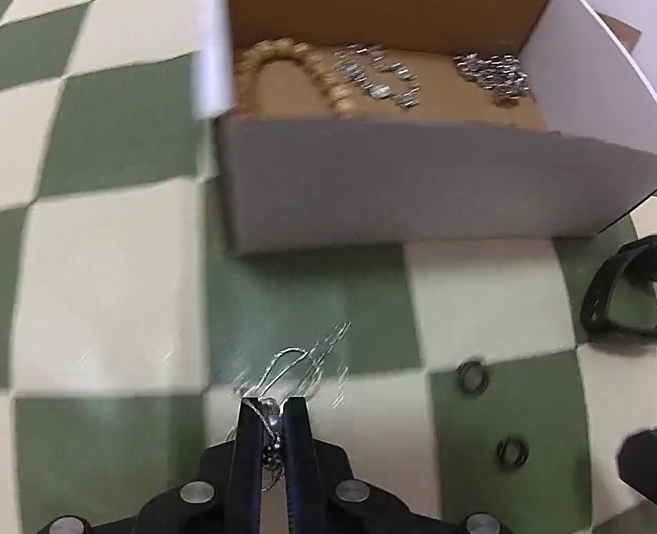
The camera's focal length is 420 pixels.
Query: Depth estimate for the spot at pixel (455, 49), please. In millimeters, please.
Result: 208 millimetres
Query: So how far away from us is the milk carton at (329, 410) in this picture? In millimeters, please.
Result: Milk carton not found
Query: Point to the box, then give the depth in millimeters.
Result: (431, 191), 126 millimetres
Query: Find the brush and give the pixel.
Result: No brush visible
